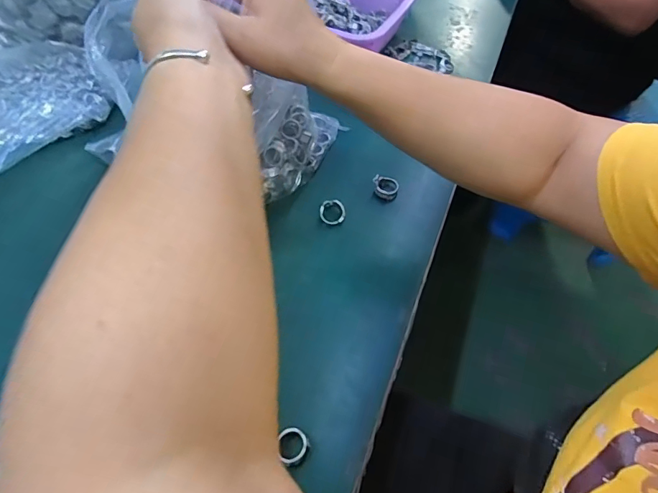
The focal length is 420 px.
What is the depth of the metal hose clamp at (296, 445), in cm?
29.1
